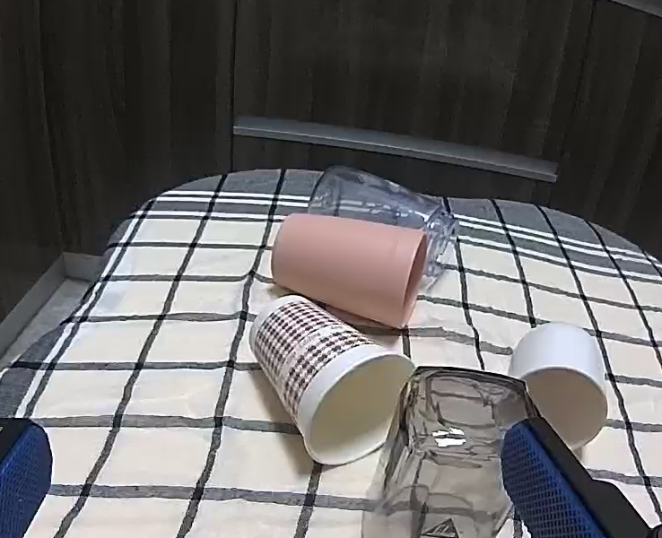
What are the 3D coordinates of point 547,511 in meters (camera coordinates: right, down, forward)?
(0.041, 0.045, 0.090)

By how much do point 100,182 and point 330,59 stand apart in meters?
0.518

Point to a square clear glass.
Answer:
[440, 480]

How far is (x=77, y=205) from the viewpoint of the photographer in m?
1.058

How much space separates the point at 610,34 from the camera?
0.780 m

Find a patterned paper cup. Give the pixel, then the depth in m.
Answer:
(328, 386), 0.268 m

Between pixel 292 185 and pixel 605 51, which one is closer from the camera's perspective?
pixel 292 185

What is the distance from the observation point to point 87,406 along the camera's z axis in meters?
0.306

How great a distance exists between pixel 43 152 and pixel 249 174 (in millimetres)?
601

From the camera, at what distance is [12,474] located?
83mm

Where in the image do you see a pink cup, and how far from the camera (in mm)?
(351, 264), 386 mm

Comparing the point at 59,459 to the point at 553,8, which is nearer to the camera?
the point at 59,459

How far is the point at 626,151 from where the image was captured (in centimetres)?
88.5

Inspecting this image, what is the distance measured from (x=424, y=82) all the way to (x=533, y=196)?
0.942 feet

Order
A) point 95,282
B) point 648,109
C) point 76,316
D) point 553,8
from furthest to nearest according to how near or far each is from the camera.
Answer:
point 648,109
point 553,8
point 95,282
point 76,316

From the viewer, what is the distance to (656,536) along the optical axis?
6.8 cm

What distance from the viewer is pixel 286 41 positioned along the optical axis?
0.854m

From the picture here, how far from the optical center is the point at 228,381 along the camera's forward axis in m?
0.344

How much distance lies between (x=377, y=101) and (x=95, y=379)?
27.89 inches

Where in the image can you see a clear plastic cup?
[387,211]

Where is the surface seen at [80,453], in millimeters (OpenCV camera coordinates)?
(-140, 105, 276)
